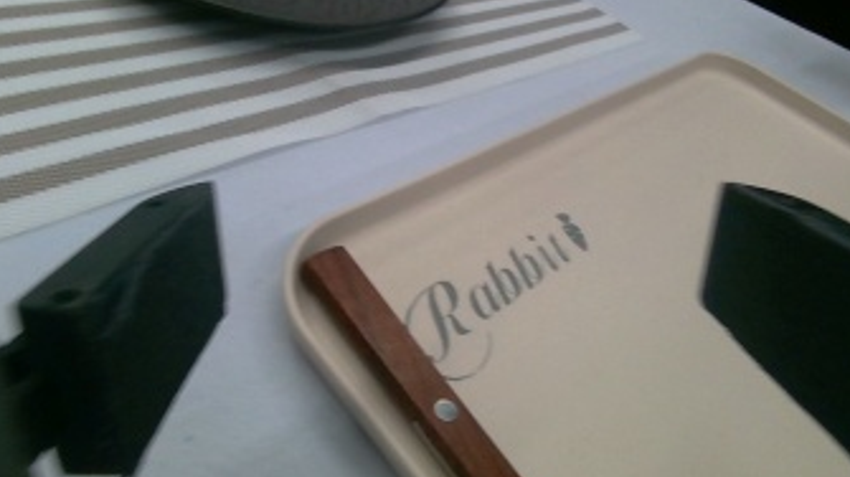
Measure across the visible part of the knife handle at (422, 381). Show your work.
Actual size ~ 1.4 cm
Endpoints: (396, 401), (437, 371)
Size in pixels = sqrt((437 - 396)**2 + (401 - 371)**2) = 51 px
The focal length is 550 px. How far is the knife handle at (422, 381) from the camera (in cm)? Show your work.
Depth = focal length * actual size / size in pixels = 550 * 1.4 / 51 = 15.1 cm
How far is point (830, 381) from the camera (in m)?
0.075
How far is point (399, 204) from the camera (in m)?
0.207
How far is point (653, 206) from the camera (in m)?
0.254
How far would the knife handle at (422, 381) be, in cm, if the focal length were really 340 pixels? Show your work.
Depth = focal length * actual size / size in pixels = 340 * 1.4 / 51 = 9.3 cm
